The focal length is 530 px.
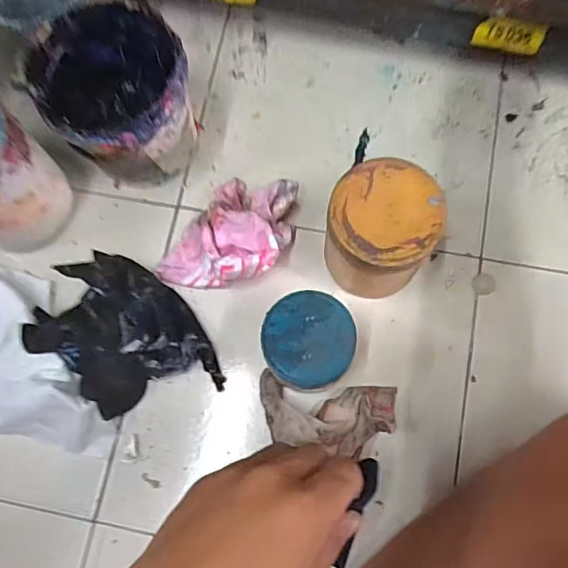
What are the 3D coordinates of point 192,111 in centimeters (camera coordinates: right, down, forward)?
(-9.6, -18.1, 56.3)

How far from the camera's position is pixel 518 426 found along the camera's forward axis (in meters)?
0.466

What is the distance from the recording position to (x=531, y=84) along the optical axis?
1.807ft

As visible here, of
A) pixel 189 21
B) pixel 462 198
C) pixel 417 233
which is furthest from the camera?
pixel 189 21

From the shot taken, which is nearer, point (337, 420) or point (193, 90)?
point (337, 420)

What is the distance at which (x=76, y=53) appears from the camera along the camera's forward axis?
0.486m

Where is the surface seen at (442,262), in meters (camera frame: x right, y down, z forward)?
(0.152, -0.020, 0.507)

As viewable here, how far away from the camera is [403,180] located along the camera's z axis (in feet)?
1.359

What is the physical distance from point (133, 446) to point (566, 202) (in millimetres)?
469

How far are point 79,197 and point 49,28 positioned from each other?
0.505ft

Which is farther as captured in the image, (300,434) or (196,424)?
(196,424)

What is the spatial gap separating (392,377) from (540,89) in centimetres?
33.6

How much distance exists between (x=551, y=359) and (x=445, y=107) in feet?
0.886

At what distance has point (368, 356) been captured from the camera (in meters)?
0.483

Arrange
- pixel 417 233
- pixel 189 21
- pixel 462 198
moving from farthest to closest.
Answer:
pixel 189 21
pixel 462 198
pixel 417 233

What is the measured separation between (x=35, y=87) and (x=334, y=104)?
284mm

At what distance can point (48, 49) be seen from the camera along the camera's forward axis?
0.461 m

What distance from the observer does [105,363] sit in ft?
1.532

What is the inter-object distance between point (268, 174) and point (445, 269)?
198 mm

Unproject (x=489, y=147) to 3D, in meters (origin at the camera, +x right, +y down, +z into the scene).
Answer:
(0.208, -0.138, 0.537)

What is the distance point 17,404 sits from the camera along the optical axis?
0.449m

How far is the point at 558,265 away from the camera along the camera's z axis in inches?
19.40

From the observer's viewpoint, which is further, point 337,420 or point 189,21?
point 189,21
